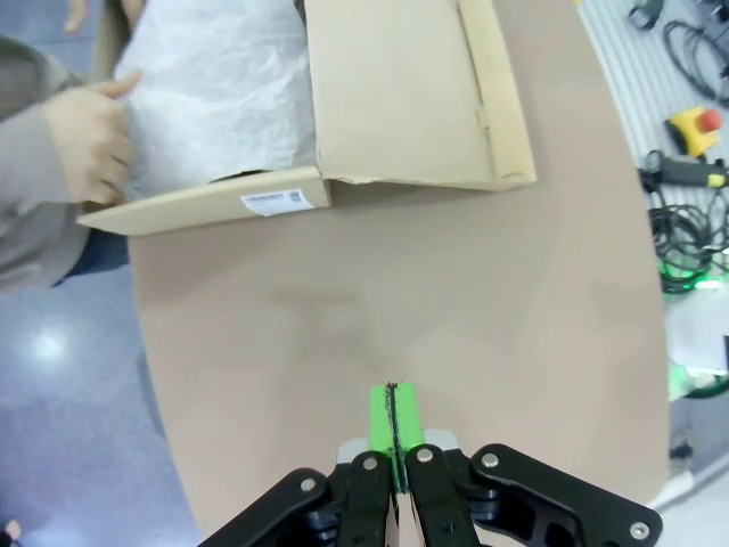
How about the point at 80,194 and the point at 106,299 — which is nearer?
the point at 80,194

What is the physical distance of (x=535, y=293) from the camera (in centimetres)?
41.6

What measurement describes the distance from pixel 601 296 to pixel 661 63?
545mm

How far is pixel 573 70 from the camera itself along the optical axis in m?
0.418

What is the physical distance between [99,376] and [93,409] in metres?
0.134

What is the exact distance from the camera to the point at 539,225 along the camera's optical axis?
0.416m

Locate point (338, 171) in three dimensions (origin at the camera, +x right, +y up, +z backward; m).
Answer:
(-0.026, 0.093, -0.298)

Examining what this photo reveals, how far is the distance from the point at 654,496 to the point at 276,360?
1.741 ft

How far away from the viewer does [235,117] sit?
0.308 meters

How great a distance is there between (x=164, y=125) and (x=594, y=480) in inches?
23.63

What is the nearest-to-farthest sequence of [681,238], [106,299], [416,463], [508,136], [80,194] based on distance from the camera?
1. [416,463]
2. [80,194]
3. [508,136]
4. [681,238]
5. [106,299]

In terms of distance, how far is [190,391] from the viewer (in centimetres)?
39.8

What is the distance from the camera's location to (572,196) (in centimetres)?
41.8

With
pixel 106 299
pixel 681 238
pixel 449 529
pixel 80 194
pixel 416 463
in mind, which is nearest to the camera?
pixel 449 529

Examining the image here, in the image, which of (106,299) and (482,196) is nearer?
(482,196)

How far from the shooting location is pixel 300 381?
0.404 metres

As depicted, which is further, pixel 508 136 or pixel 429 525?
pixel 508 136

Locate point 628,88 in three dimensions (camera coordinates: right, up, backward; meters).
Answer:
(0.443, 0.361, -0.556)

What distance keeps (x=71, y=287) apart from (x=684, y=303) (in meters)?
1.718

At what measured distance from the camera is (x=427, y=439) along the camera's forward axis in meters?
0.113

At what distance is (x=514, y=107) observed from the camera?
379 millimetres

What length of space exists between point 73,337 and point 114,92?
51.25 inches

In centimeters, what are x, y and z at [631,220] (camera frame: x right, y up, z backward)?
(30.9, 9.0, -42.2)
